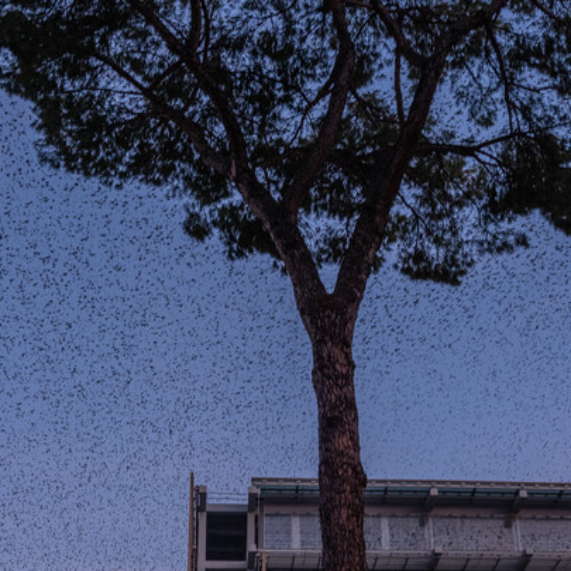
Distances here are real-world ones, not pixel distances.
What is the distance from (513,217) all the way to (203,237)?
4.24 meters

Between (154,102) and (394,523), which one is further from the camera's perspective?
(394,523)

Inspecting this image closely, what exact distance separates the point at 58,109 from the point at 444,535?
18.5 m

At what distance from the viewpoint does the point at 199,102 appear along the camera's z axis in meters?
13.1

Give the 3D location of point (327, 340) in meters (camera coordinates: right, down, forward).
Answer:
(0.39, 0.51, 9.55)

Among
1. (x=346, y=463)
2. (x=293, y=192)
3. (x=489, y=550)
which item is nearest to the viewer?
(x=346, y=463)

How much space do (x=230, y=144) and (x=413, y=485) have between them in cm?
1817

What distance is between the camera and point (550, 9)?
13.4 meters

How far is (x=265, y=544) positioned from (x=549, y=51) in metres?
17.8

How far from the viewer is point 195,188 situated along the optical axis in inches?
551

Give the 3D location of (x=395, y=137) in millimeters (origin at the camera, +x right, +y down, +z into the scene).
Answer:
(1442, -1940, 13439)

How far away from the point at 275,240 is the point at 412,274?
13.5ft

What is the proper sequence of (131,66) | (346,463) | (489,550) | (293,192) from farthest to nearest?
(489,550)
(131,66)
(293,192)
(346,463)

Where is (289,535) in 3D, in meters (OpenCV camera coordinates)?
(0.12, 6.78, 27.86)

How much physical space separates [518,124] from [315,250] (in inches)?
127

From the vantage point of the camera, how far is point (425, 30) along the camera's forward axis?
13503 millimetres

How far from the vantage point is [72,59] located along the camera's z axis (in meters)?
13.0

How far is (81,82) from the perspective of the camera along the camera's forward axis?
13184mm

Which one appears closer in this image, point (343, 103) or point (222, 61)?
point (343, 103)

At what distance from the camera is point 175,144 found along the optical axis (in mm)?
13590

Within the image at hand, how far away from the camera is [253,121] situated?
13859 mm

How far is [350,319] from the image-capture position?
387 inches
